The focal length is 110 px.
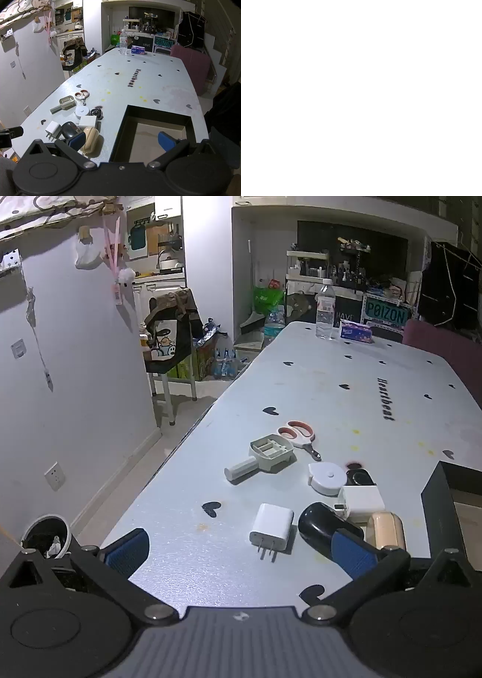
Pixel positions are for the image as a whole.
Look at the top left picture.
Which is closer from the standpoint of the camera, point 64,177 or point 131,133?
point 64,177

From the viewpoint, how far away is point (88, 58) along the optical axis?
6.619ft

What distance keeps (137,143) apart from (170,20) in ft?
7.774

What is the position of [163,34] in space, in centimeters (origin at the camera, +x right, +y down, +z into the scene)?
(72.2, -125.5, 164.9)

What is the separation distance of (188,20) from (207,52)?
2.124ft

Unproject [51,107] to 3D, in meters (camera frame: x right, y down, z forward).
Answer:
(-0.303, 0.012, 0.401)

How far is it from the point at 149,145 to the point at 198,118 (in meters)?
0.247

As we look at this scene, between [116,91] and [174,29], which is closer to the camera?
[116,91]

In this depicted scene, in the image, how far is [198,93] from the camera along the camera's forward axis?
1689mm

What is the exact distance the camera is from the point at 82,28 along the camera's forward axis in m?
1.954

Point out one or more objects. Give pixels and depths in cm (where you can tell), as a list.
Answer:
- dark board (146, 44): 183.0 cm
- tissue pack (138, 50): 90.9 cm
- box (120, 132)

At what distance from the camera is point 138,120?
1.162ft

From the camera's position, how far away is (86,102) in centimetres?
42.6

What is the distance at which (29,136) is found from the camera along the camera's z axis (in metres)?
0.281

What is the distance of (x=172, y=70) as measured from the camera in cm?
70.7

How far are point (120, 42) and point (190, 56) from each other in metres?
1.260

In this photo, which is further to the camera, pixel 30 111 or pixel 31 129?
pixel 30 111

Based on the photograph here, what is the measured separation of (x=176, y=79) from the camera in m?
0.601
